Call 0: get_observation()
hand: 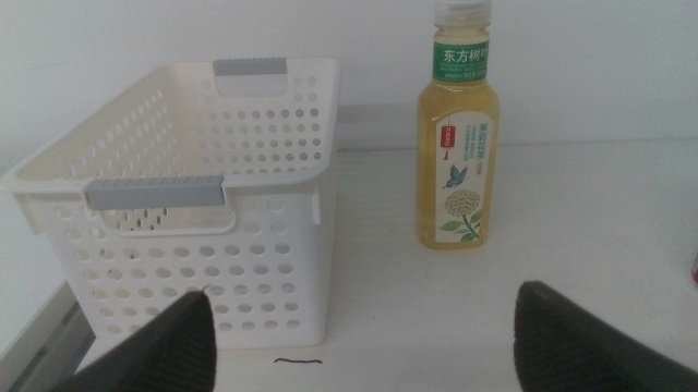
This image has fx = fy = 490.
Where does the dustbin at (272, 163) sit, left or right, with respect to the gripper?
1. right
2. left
2
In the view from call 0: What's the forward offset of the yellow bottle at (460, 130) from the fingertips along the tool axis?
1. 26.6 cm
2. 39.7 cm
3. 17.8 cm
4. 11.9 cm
1
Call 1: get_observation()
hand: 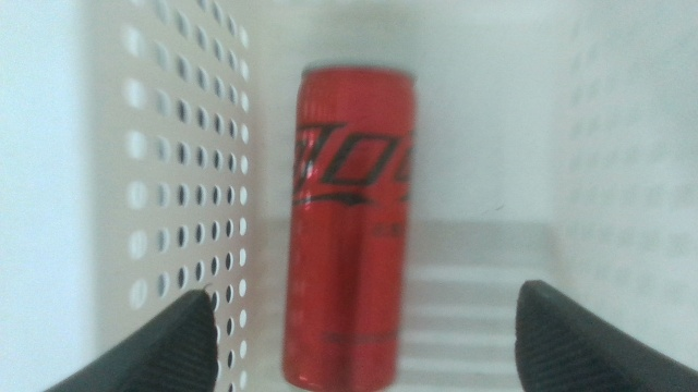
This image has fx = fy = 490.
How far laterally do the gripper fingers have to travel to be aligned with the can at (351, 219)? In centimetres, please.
0.3 cm left
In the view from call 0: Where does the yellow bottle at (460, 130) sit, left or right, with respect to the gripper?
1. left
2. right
2
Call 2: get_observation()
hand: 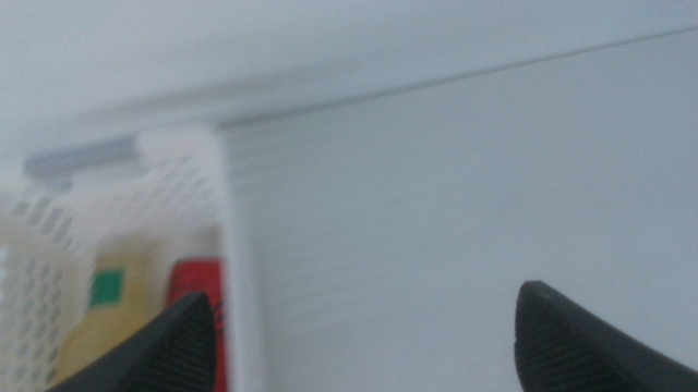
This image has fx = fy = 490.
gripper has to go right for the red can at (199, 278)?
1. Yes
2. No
2
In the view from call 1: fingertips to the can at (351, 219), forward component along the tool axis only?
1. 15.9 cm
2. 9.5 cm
2
